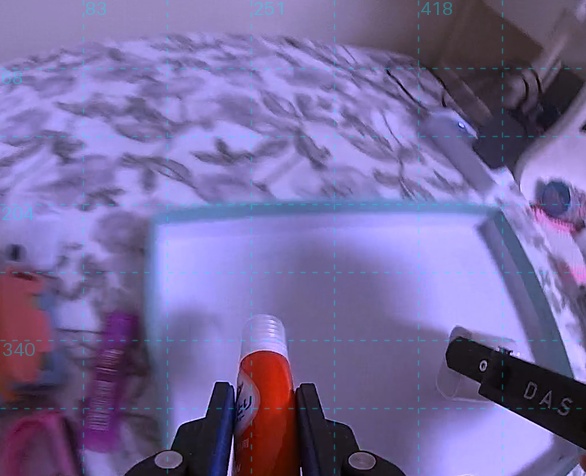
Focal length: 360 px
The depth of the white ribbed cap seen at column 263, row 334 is thirteen centimetres.
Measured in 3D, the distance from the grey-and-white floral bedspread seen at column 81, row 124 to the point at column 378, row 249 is twenty-eight centimetres.
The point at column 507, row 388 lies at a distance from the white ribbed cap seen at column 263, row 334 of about ten centimetres.
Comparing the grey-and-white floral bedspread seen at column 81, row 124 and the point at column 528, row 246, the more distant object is the point at column 528, row 246.
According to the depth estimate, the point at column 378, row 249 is twenty-five centimetres from the camera.
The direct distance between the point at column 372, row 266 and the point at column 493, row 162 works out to twenty centimetres.
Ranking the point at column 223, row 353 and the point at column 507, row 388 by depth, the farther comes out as the point at column 223, row 353.
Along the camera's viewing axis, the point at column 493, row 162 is thirty-three centimetres out.
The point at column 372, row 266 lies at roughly twenty-five centimetres from the camera.
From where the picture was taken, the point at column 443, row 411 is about nineteen centimetres away.
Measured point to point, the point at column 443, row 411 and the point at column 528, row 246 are twenty-three centimetres apart.
